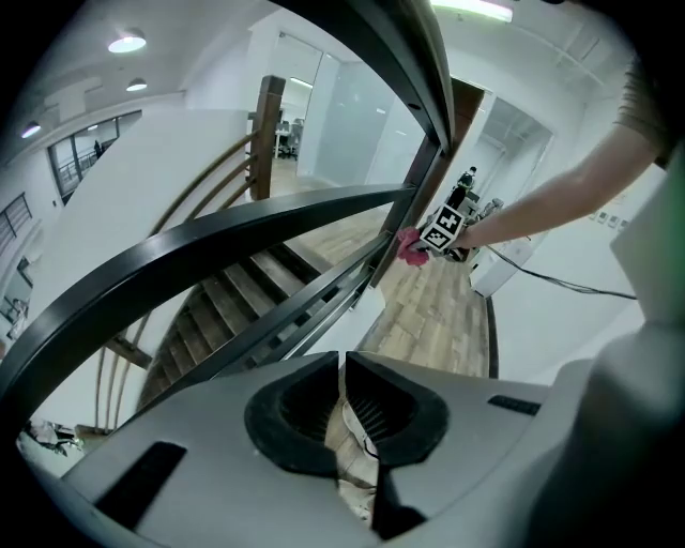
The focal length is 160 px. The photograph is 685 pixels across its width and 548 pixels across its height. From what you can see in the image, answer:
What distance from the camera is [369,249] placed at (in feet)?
1.53

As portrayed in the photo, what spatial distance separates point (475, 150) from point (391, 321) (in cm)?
588.5

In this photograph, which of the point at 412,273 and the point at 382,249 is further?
the point at 412,273

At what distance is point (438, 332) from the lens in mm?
1150

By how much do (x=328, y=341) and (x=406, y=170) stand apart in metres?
2.63

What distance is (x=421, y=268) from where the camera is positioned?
1.72 metres

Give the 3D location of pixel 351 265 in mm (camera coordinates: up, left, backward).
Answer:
(19, -17, -395)

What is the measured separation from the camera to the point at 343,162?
8.874 feet

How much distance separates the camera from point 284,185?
239.3 cm

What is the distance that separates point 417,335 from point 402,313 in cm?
20.2

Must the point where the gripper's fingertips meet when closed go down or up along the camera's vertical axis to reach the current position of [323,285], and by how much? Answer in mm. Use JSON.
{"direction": "up", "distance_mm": 30}

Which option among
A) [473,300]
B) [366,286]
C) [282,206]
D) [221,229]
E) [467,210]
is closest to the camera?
[221,229]

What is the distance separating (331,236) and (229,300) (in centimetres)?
117.8

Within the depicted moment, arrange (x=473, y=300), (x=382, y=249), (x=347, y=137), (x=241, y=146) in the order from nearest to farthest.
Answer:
1. (x=382, y=249)
2. (x=241, y=146)
3. (x=473, y=300)
4. (x=347, y=137)

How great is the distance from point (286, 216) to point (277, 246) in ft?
4.72

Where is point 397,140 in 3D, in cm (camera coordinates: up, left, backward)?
(205.9, -81.9, -202.2)

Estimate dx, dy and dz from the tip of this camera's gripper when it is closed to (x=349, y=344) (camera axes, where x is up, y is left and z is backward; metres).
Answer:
(-0.312, -0.017, -0.689)

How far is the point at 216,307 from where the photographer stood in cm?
122.1

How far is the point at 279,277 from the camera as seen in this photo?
1291 millimetres

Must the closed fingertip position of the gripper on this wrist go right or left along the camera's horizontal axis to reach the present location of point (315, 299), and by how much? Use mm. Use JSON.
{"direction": "left", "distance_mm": 65}

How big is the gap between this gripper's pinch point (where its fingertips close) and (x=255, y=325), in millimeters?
197

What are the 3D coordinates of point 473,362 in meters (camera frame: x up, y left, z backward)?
(-0.728, -1.058, -1.022)

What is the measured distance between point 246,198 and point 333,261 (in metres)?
1.15

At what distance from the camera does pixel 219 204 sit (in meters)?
1.22

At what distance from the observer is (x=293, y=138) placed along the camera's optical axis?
11.990 ft

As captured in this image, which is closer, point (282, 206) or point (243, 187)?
point (282, 206)

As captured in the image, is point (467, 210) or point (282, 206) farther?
point (467, 210)
